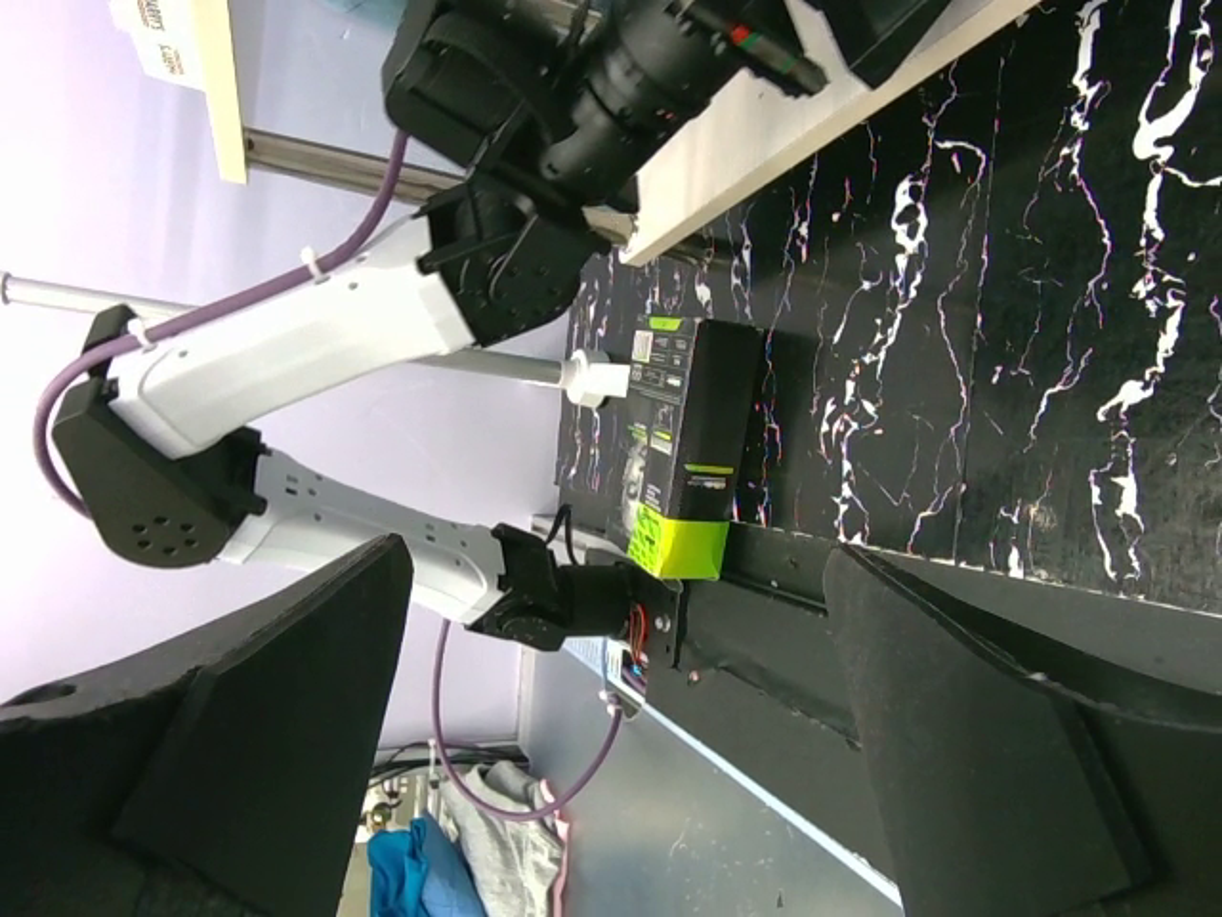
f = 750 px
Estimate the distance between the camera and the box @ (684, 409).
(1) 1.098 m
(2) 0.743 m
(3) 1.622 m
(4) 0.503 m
4
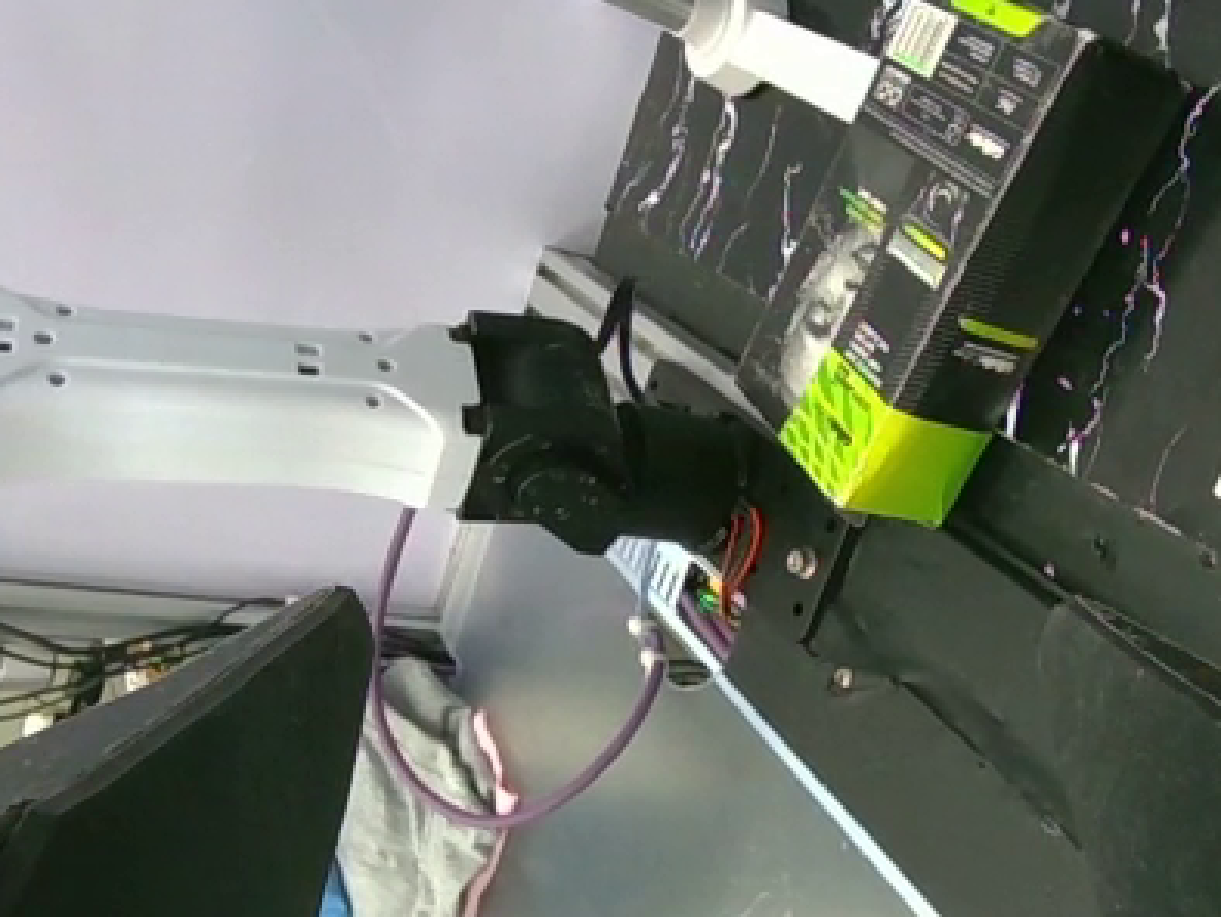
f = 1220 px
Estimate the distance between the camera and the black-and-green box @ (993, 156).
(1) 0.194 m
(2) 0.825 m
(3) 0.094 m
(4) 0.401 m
4
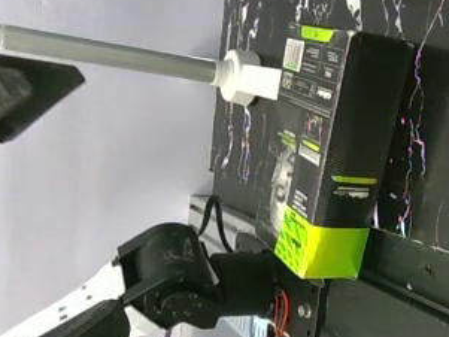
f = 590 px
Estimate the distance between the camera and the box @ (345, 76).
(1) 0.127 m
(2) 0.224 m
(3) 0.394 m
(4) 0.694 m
3
